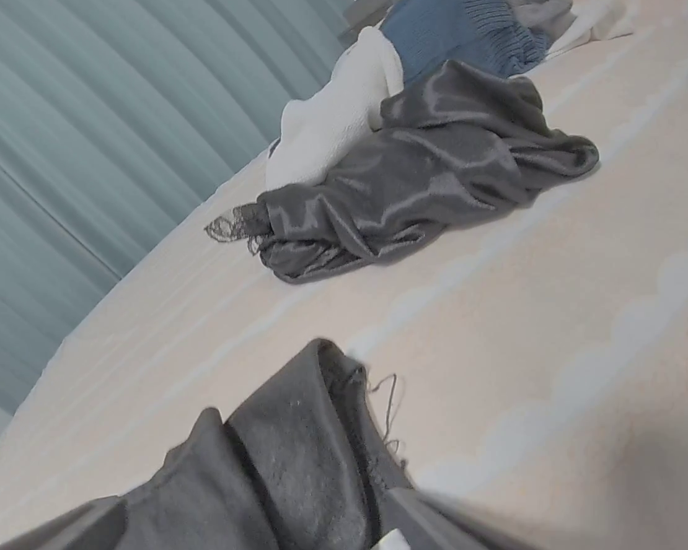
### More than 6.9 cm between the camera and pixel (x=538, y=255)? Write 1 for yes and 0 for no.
1

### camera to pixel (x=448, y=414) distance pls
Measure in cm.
10.7

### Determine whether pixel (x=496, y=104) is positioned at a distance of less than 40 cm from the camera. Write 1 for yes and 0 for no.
1

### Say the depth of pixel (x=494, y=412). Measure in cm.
10.0

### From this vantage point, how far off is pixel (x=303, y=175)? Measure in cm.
25.1

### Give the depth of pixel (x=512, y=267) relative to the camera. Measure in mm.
143

